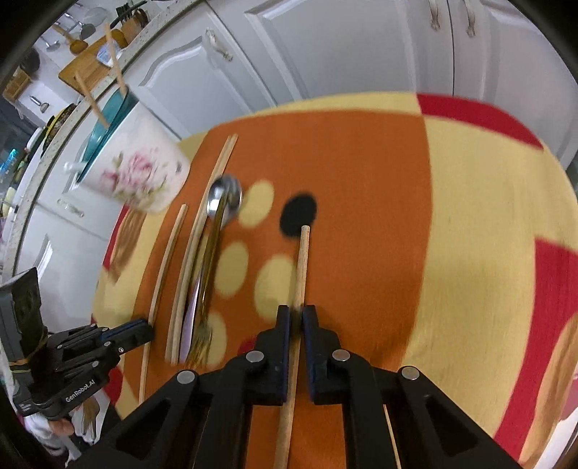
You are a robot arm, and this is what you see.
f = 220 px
The round wooden chopstick located at column 302, row 263 is at a depth of fourteen centimetres.
The distance between the lens and the surface at column 363, row 130 is sixteen centimetres.
Looking through the camera, the surface at column 186, row 373 is about seven centimetres away.
Comparing how far the surface at column 102, row 251 and the surface at column 444, row 230 are from the camera, the nearer is the surface at column 444, row 230.
The surface at column 242, row 208 is at a depth of eighteen centimetres.
The surface at column 291, row 398 lies at roughly eleven centimetres from the camera.
Along the camera's viewing axis, the surface at column 419, row 354 is nine centimetres out.
The straight-line distance between the round wooden chopstick located at column 302, row 263 and the surface at column 444, row 230 is nine centimetres.
